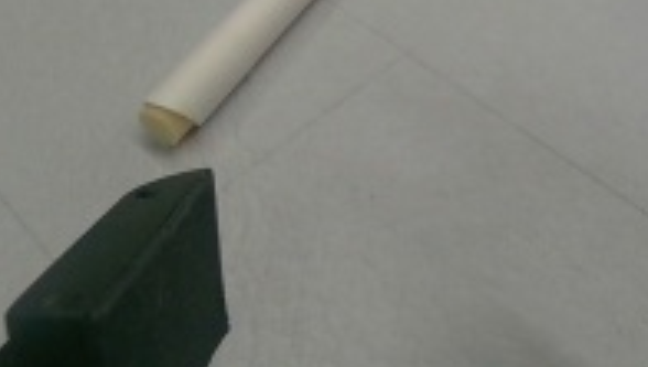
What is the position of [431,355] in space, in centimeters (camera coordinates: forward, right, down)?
(13.3, 2.0, 3.2)

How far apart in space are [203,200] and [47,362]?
0.030m

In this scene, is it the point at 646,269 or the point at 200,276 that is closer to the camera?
the point at 200,276

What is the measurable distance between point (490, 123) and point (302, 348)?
0.068m

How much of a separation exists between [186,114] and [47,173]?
0.109 ft

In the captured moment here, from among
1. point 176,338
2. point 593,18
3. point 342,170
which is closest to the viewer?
point 176,338

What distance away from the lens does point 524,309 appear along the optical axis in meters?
0.137

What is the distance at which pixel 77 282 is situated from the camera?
2.82 inches

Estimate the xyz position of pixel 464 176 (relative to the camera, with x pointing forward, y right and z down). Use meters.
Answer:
(0.156, 0.031, -0.001)

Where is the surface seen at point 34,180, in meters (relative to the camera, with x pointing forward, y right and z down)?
(0.165, -0.062, -0.001)

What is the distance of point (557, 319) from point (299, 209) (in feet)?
0.189

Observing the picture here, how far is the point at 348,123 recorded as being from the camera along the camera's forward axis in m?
0.168

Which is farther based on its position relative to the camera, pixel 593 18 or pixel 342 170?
pixel 593 18

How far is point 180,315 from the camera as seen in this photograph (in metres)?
0.084

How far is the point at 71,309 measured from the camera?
0.068 metres

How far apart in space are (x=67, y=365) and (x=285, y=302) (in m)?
0.077

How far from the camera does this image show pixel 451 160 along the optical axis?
0.524 ft

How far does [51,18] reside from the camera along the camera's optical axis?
7.73 inches

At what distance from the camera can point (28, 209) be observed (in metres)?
0.160

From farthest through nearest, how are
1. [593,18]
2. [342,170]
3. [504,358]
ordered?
[593,18] → [342,170] → [504,358]

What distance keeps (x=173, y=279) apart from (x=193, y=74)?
3.65 inches

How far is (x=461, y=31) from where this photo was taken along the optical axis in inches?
7.23

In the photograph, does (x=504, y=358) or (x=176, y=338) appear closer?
(x=176, y=338)
